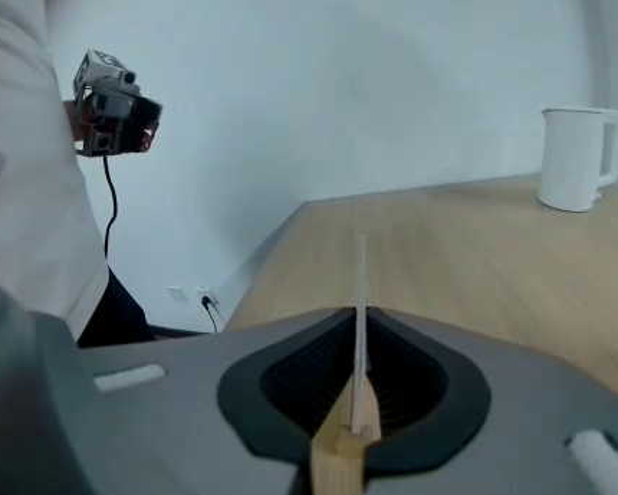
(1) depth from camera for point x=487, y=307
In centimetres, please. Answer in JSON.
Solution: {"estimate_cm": 20.4}
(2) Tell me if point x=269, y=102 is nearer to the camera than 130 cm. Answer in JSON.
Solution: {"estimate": true}
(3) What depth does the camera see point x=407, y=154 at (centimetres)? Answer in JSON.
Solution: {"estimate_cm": 54.9}
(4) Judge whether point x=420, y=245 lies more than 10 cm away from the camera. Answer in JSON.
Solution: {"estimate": true}
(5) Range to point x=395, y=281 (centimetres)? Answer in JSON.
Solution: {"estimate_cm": 29.6}
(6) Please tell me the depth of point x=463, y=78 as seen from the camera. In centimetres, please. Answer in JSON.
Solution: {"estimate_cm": 39.1}
